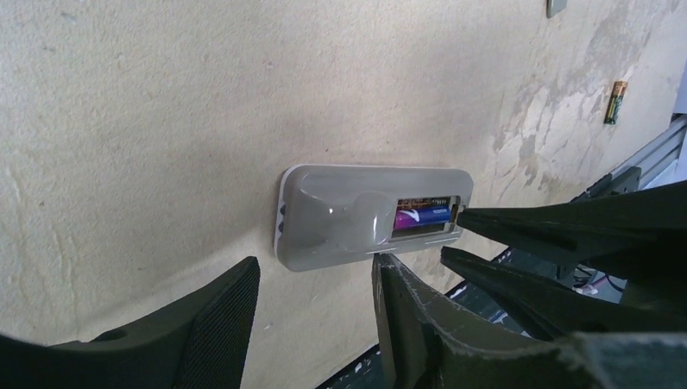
Query: How far into the scene is the remote control seen at (340, 216), counting from the camera? Tell me briefly.
Result: That's 6.6 in.
Query: Which object lies further away from the lens, the surface at (185, 339) or the surface at (77, 250)? Tell me briefly.
Result: That's the surface at (77, 250).
Query: What is the depth value of the surface at (568, 281)? Tell me briefly.
Result: That's 16.8 in.
Query: Distance of the surface at (57, 259) from the lens? Tell me briefly.
Result: About 4.9 in.
Query: Which sits closer to the camera, the surface at (77, 188) or the surface at (196, 322), in this frame? Tell me briefly.
Result: The surface at (196, 322) is closer to the camera.
